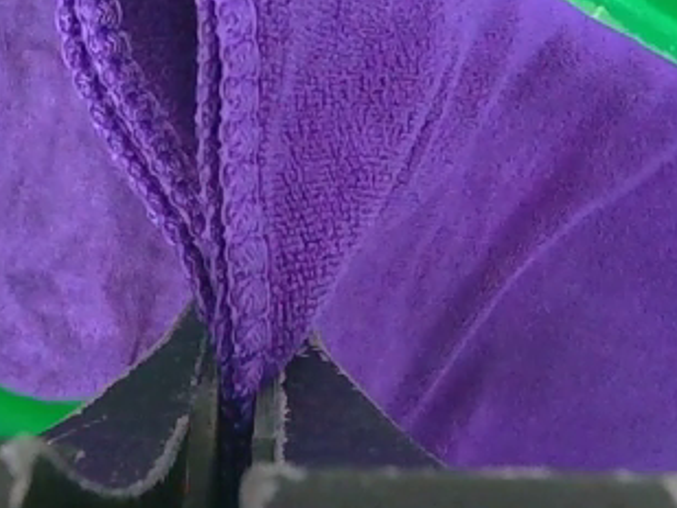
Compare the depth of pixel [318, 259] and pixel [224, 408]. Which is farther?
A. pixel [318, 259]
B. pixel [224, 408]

A

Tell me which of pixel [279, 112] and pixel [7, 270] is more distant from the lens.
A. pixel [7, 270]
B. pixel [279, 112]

A

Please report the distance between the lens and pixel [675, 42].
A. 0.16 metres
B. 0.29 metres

B

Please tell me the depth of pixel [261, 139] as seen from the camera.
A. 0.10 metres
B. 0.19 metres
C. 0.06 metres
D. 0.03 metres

A

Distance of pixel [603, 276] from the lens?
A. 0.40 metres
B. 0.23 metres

B

